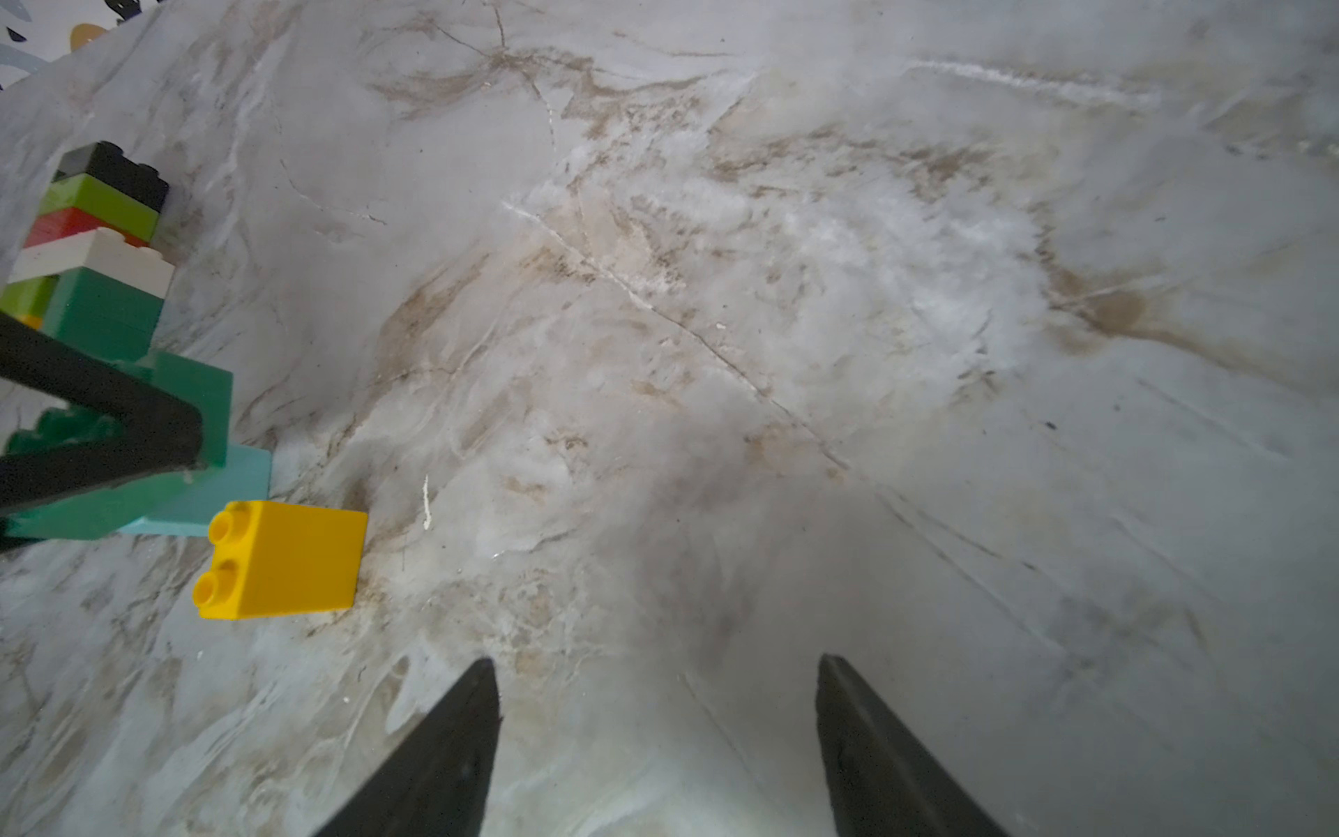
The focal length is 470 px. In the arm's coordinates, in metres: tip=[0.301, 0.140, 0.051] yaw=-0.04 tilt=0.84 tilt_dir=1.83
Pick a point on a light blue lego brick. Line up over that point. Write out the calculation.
Light blue lego brick: at (239, 480)
Going straight down, the gripper lands at: (704, 658)
Error right in the picture ≈ -0.176 m
Error up in the picture ≈ 0.051 m
Picture right, in the arm's axes = (cos(yaw), sin(yaw)) = (cos(-0.04), sin(-0.04)) = (0.999, -0.040)
Picture up, in the arm's axes = (-sin(yaw), cos(yaw)) = (0.040, 0.999)
Move = error right * picture right + error up * picture up = -0.176 * (0.999, -0.040) + 0.051 * (0.040, 0.999) = (-0.174, 0.058) m
Target = tip + move = (0.301, 0.140) + (-0.174, 0.058) = (0.127, 0.198) m
Length of the move = sqrt((-0.174)^2 + 0.058^2) = 0.183 m
Lined up already (within 0.02 m)? 0.183 >= 0.02, so no
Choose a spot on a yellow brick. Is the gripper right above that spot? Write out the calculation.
Yellow brick: at (286, 550)
Going straight down, the gripper lands at: (704, 658)
Error right in the picture ≈ -0.124 m
Error up in the picture ≈ 0.025 m
Picture right, in the arm's axes = (cos(yaw), sin(yaw)) = (cos(-0.04), sin(-0.04)) = (0.999, -0.040)
Picture up, in the arm's axes = (-sin(yaw), cos(yaw)) = (0.040, 0.999)
Move = error right * picture right + error up * picture up = -0.124 * (0.999, -0.040) + 0.025 * (0.040, 0.999) = (-0.123, 0.030) m
Target = tip + move = (0.301, 0.140) + (-0.123, 0.030) = (0.178, 0.170) m
Length of the move = sqrt((-0.123)^2 + 0.030^2) = 0.127 m
Lined up (within 0.02 m)? 0.127 >= 0.02, so no
